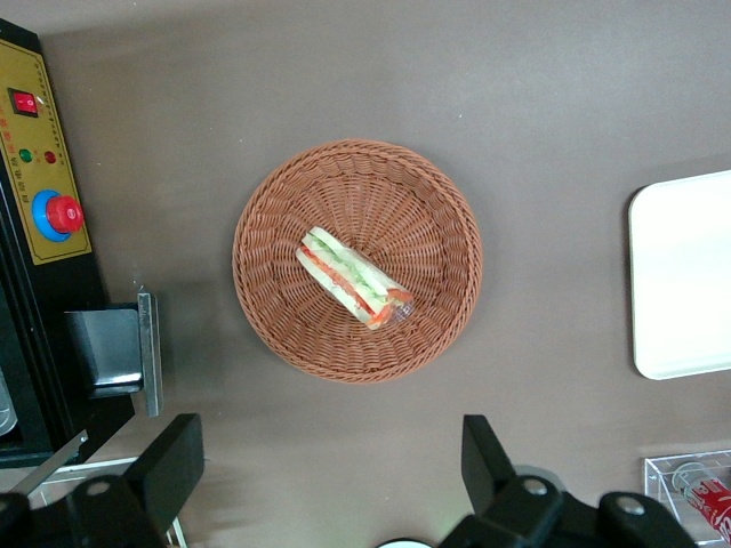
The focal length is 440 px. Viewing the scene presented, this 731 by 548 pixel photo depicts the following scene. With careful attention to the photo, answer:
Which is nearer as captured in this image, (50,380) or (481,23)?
(50,380)

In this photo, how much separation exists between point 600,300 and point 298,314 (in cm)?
39.6

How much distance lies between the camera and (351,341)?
1.907ft

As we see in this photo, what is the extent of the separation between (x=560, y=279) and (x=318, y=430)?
1.295 feet

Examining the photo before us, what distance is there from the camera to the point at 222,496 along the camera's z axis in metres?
0.670

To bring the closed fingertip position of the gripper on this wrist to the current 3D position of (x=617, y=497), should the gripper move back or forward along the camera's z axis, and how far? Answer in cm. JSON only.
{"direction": "back", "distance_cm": 6.4}

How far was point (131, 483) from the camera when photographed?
11.2cm

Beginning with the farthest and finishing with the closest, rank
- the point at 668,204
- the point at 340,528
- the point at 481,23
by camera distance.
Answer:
the point at 340,528, the point at 668,204, the point at 481,23

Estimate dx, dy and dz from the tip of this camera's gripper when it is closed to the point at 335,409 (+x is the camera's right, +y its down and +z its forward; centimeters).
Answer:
(-3.5, 13.1, 46.5)

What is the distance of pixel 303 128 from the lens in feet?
1.751

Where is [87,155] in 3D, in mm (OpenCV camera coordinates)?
(-350, -154, 547)

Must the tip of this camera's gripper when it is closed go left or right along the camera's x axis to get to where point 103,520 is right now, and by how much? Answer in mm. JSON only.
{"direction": "left", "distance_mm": 44}

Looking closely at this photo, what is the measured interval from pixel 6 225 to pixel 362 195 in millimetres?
367

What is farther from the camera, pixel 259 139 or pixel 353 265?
pixel 259 139

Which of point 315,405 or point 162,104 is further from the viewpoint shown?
point 315,405

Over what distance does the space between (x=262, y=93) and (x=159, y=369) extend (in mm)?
352

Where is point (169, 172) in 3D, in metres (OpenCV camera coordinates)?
(-0.248, -0.134, 0.550)

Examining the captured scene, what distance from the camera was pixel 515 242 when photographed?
0.563 meters

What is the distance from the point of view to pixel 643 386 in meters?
0.610

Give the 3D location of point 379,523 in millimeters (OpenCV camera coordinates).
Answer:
(17, 374, 677)

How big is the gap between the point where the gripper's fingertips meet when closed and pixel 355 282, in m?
0.318

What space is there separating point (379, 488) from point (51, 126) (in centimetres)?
64.1

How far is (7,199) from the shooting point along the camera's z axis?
0.437 meters

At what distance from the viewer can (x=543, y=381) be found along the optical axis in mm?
611

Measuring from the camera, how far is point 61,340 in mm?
492

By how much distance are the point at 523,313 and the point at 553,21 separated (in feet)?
1.146

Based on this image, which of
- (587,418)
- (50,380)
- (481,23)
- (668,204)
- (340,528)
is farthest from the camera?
(340,528)
